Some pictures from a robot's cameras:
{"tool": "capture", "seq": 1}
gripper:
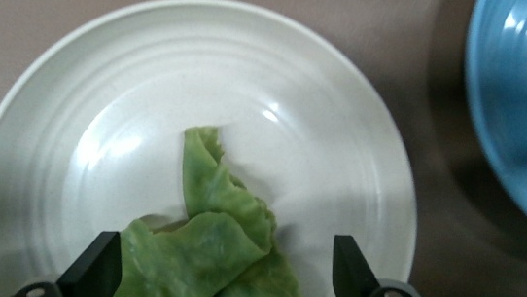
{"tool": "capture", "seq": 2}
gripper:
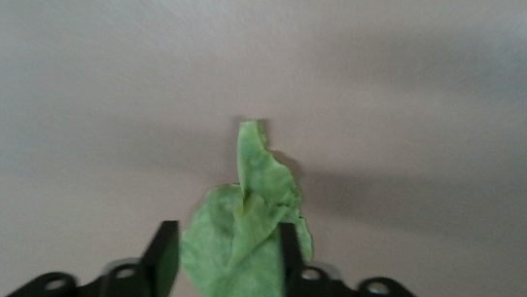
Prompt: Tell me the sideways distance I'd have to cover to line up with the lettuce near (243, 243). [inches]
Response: right: 0.2

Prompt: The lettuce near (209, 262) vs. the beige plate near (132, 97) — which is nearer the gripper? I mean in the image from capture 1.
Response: lettuce

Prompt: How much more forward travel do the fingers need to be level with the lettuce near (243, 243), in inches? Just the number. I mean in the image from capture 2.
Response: 3.5

